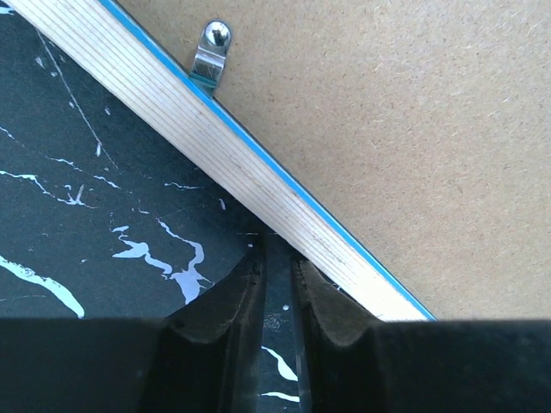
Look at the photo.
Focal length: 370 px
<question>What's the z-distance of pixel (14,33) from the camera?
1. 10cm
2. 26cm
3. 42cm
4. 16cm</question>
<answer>1</answer>
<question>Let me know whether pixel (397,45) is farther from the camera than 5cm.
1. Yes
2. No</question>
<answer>1</answer>
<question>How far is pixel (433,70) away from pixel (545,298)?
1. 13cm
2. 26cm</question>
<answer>1</answer>
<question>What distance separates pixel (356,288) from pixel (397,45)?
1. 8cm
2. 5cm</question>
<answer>1</answer>
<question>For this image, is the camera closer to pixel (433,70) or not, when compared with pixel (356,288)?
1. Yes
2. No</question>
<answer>1</answer>
